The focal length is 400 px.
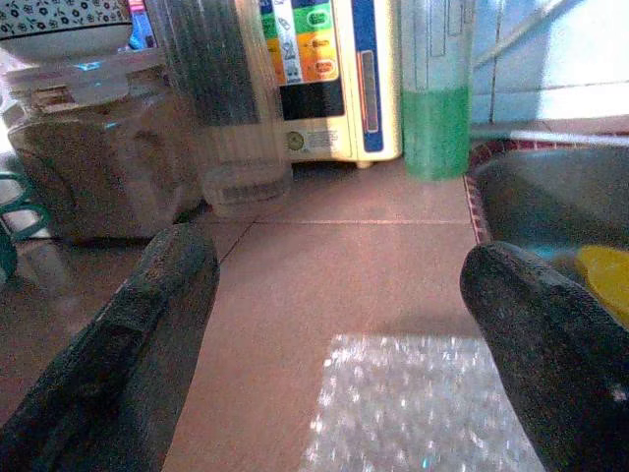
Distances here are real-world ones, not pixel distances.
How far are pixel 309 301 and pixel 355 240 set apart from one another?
0.243 feet

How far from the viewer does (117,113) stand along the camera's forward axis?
29.1 centimetres

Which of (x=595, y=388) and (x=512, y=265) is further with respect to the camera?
(x=512, y=265)

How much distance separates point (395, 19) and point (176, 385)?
0.34 meters

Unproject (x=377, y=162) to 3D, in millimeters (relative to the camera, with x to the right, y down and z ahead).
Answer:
(63, -78, 424)

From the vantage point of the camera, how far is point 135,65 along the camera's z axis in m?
0.30

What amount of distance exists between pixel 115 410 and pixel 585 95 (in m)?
0.58

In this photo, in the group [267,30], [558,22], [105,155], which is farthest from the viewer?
[558,22]

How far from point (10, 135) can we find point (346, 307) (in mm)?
290

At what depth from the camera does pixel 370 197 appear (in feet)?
1.19

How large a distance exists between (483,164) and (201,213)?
0.30 m

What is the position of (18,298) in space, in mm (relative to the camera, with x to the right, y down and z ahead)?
(-228, 47, 299)

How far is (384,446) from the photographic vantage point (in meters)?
0.15

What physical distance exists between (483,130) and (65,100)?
41.0cm

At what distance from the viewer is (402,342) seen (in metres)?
0.19

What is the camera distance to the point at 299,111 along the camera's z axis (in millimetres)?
381

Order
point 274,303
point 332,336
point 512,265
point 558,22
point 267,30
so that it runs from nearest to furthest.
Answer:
point 512,265
point 332,336
point 274,303
point 267,30
point 558,22

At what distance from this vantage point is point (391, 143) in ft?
1.24

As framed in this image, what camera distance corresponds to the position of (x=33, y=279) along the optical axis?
0.32 m

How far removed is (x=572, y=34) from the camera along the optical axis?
1.475 feet

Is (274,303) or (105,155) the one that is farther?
(105,155)

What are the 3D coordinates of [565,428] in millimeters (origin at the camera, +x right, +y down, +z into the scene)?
(41, 32, 66)

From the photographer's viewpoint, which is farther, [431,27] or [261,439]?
[431,27]
